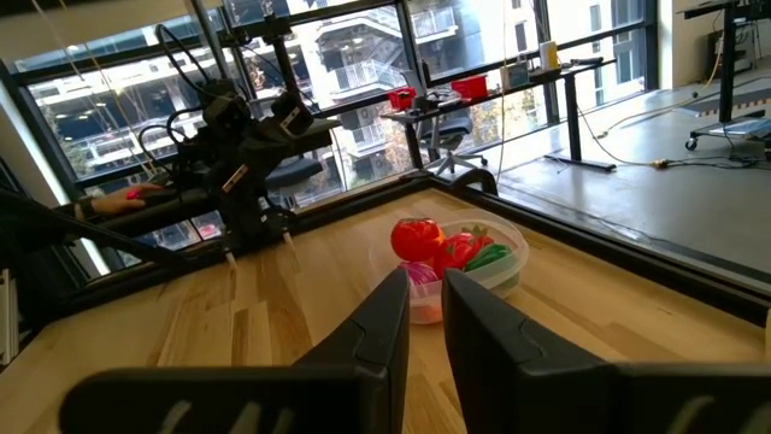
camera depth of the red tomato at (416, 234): 43 cm
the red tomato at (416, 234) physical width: 6 cm
